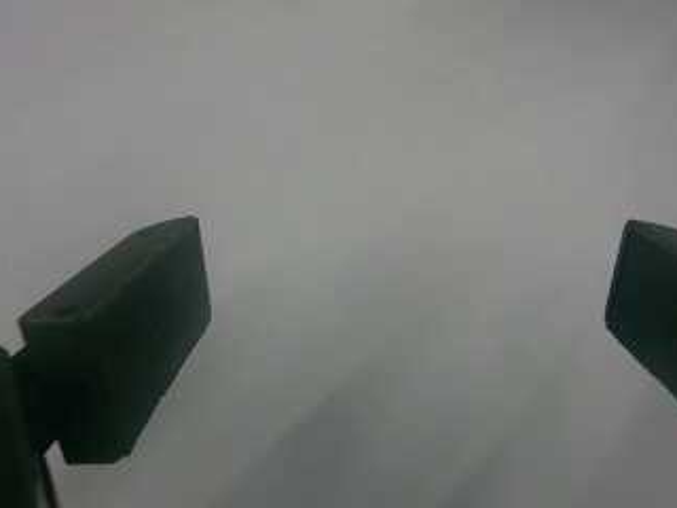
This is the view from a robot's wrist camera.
How far off is the spot at (x=290, y=100) from whoever took this picture (millimeters)? No need to be exact.
216 millimeters
how about the spot at (x=130, y=89), is it farther than 500 millimeters from the camera
no
what is distance of the spot at (x=470, y=468) to the camera
Give it in millimeters. No need to be exact.
116 millimeters
What's the range from the camera to the spot at (x=447, y=229) (millimeters)? No need to be exact.
163 millimeters
Can you tell if the spot at (x=489, y=475) is closer to the camera than the spot at (x=170, y=212)?
yes
Estimate, in the real 3D scene, the distance from the spot at (x=489, y=475) to the spot at (x=123, y=430). Give it in millimeters. No need to be exact.
88 millimeters
Please tell me the depth of the spot at (x=123, y=430) as seen from the camera. Give it in millimeters. No need to be exact.
72 millimeters
Quick check: how far is the spot at (x=170, y=212) from the spot at (x=447, y=229) (millimeters)? No need to be exact.
103 millimeters
